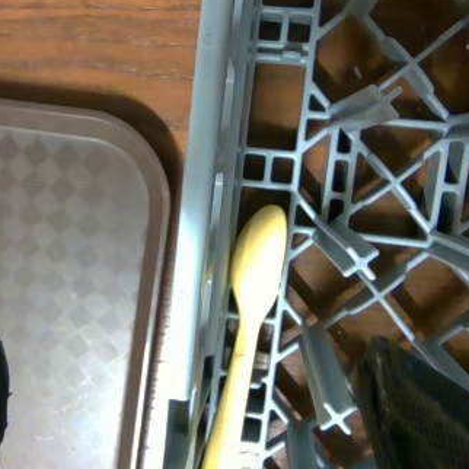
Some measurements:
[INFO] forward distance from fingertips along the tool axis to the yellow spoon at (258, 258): 11.4 centimetres
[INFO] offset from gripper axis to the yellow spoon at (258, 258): 3.6 centimetres to the right, 4.0 centimetres down
